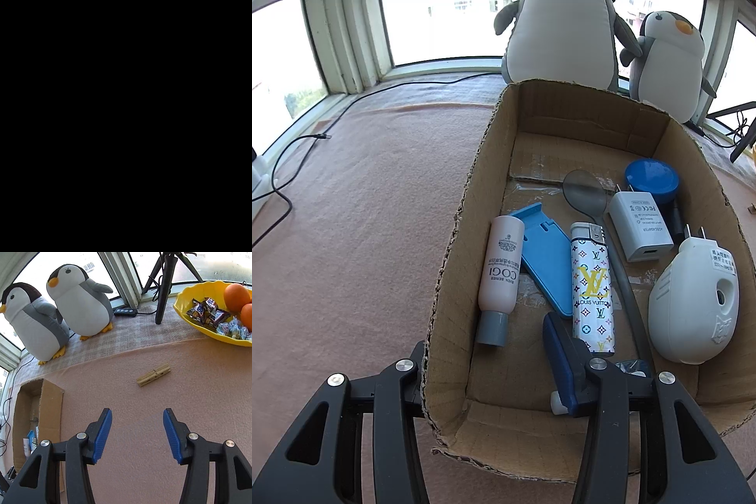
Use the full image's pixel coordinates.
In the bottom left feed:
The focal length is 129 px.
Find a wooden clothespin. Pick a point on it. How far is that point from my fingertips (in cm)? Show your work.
Where the fingertips would meet: pixel (138, 413), depth ≈ 12.9 cm
Wooden clothespin: pixel (153, 377), depth ≈ 21.0 cm
Forward = object depth − fingertip depth = 21.0 − 12.9 = 8.1 cm
Right of the fingertips ≈ 2.6 cm
Down from the fingertips ≈ -3.7 cm
Straight-line distance = √(forward² + right² + down²) = √(8.1² + 2.6² + (-3.7)²) = 9.3 cm
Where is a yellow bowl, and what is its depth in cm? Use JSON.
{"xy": [186, 302], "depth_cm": 23.1}
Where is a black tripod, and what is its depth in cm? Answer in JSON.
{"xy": [165, 275], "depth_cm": 18.4}
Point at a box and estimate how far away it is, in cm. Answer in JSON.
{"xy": [51, 406], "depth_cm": 22.2}
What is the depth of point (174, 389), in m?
0.199
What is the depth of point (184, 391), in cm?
19.3
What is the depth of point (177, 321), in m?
0.258
